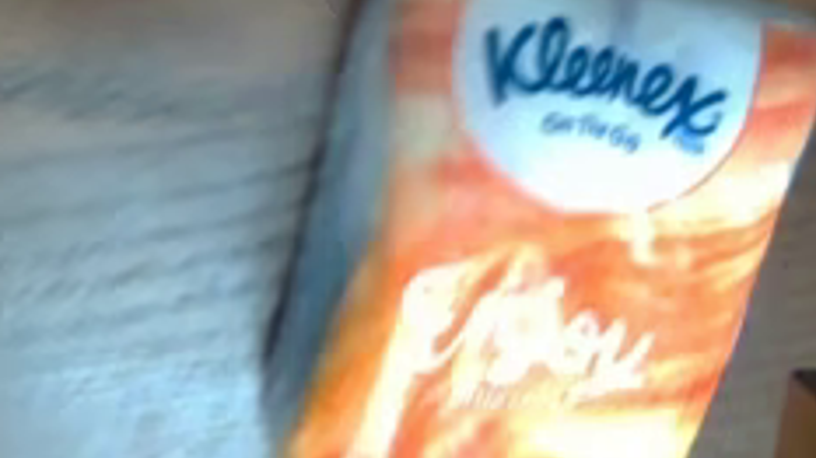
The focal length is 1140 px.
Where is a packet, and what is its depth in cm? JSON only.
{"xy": [586, 89], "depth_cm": 12.2}
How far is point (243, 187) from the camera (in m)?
0.157
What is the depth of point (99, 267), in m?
0.159
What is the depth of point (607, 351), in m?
0.131
